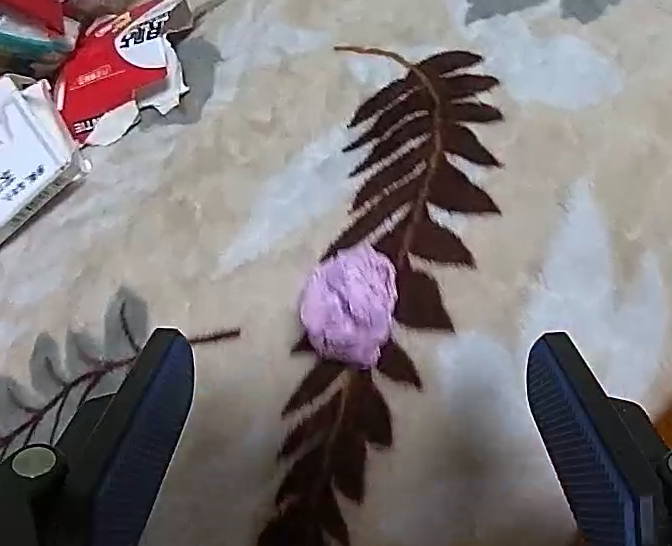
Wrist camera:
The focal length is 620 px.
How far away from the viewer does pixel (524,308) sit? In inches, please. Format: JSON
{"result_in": 7}
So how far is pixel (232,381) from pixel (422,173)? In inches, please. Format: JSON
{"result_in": 4}
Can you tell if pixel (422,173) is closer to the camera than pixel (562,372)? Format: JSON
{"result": false}
